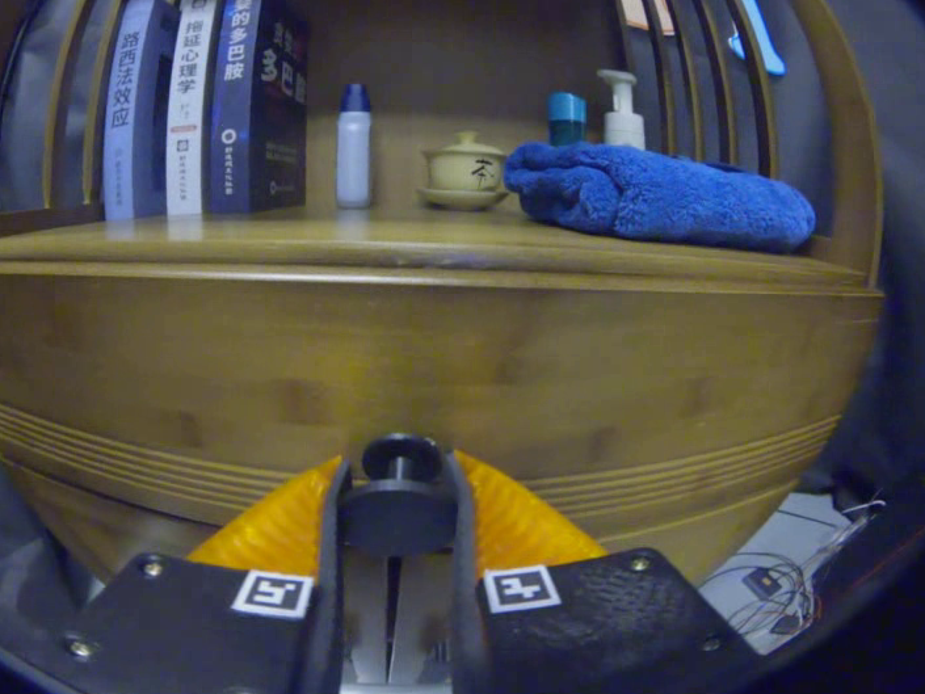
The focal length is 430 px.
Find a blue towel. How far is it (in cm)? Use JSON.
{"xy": [597, 189], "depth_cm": 18.6}
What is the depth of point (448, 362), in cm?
13.5
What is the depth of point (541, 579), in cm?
6.3
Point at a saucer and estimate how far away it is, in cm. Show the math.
Pixel: (440, 196)
Edges: (423, 198), (501, 198)
Apparent size = 501 - 423 = 78 px
Physical size: about 7.1 cm
Depth = focal length * physical size / apparent size = 430 * 7.1 / 78 = 39.1 cm
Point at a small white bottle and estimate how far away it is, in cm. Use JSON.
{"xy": [353, 108], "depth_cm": 36.3}
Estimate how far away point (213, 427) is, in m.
0.144
